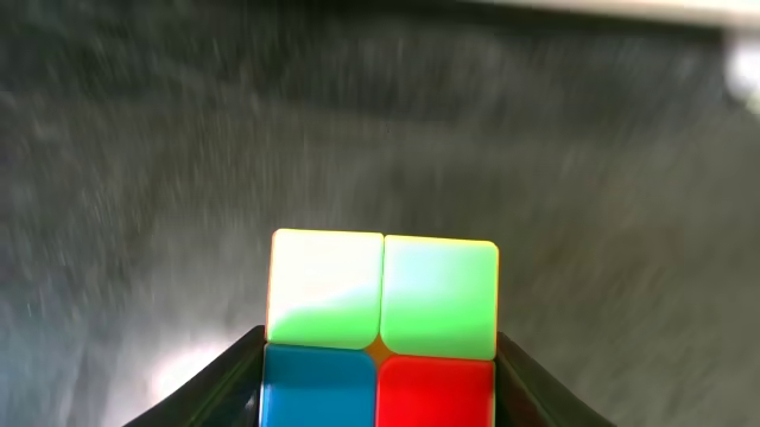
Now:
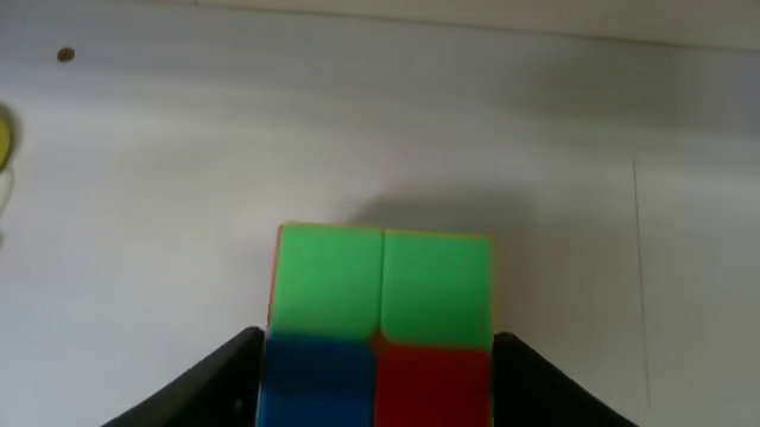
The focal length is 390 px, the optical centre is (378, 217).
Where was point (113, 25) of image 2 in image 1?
out of view
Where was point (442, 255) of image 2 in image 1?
moved
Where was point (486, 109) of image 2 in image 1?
out of view
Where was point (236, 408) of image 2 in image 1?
on the gripper
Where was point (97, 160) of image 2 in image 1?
out of view
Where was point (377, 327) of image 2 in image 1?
moved
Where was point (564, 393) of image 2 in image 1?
on the gripper
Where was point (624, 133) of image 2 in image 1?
out of view
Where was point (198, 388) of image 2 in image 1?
on the gripper
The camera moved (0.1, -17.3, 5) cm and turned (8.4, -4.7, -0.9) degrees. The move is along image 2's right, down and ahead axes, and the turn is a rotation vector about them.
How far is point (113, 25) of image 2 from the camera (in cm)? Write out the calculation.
Match in image 1: out of view, so can't triangulate
Depth by eye ≈ 18.5 cm
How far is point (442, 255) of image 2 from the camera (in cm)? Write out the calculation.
Match in image 1: it moved, so can't triangulate
Depth by eye ≈ 9.3 cm
